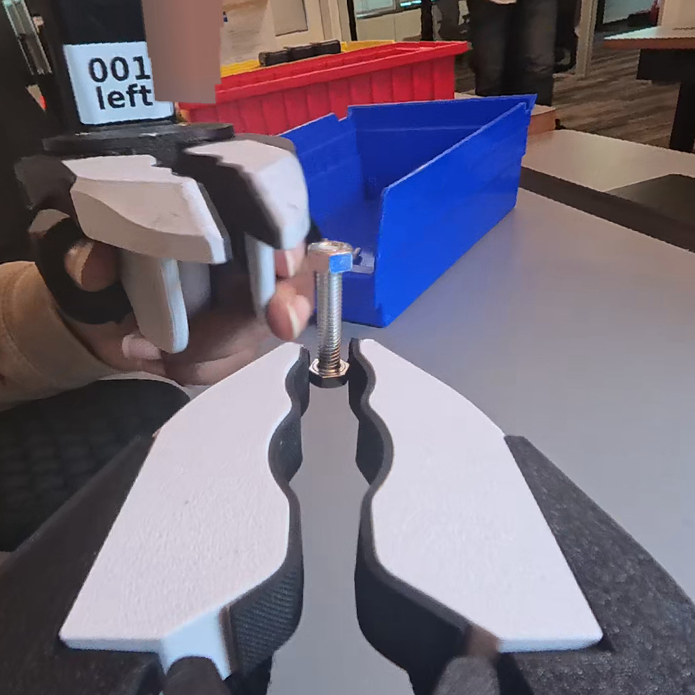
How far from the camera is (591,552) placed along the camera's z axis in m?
0.073

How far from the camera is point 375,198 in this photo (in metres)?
0.656

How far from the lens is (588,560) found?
72 millimetres

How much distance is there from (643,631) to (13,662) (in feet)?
0.243

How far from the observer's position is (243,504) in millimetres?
80

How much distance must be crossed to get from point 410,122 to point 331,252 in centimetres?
53.0

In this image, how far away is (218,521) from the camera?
3.00 inches

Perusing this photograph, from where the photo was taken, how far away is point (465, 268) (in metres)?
0.463

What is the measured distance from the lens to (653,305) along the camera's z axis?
0.370 meters

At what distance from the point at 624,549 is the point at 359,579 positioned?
37mm

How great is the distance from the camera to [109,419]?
1.015 feet

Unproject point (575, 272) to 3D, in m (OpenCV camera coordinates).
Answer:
(0.177, -0.057, 0.428)

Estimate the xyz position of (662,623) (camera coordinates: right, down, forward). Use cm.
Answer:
(3.8, 3.4, 6.4)

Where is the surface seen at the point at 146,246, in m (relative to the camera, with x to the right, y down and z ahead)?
(-0.050, -0.024, 0.132)

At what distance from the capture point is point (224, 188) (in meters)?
0.156
